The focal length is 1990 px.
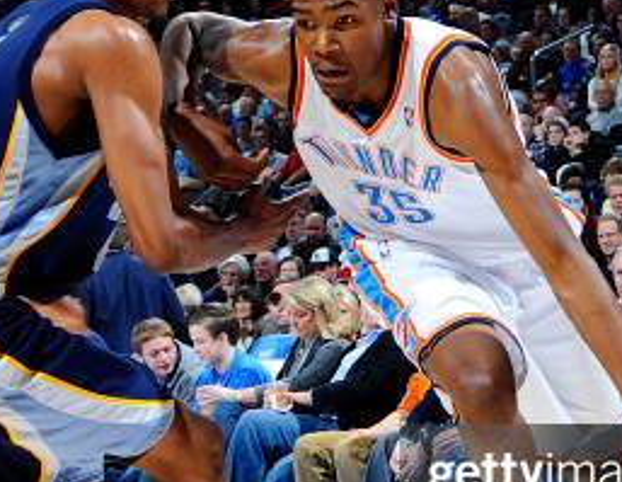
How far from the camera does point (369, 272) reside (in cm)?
464

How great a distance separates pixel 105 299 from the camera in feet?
27.1

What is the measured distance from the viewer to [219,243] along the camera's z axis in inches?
142

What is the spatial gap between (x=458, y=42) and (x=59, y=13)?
0.95 metres

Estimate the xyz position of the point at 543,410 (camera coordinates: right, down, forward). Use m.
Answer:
(0.55, 0.40, 4.75)

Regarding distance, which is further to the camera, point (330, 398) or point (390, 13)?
point (330, 398)

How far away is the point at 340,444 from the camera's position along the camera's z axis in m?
7.66

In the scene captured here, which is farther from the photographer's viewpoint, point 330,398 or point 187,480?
point 330,398

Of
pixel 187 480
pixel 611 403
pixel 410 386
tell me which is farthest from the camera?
pixel 410 386

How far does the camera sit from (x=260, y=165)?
413 cm

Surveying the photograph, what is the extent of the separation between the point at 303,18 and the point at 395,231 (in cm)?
61

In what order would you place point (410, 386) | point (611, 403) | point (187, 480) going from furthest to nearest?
point (410, 386), point (611, 403), point (187, 480)

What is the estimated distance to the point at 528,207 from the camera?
377cm

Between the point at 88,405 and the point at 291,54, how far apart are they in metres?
1.09

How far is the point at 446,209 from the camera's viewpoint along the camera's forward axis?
4368 millimetres

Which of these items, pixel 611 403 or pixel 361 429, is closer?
pixel 611 403

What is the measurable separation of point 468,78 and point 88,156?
84 cm

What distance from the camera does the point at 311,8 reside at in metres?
4.11

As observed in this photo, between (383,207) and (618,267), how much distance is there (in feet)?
10.7

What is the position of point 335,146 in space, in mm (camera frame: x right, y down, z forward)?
(53, -205, 4351)

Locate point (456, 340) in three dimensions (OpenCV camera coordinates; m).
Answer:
(0.30, 0.21, 4.19)

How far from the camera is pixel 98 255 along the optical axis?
3821 millimetres

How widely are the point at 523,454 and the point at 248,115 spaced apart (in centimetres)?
1238
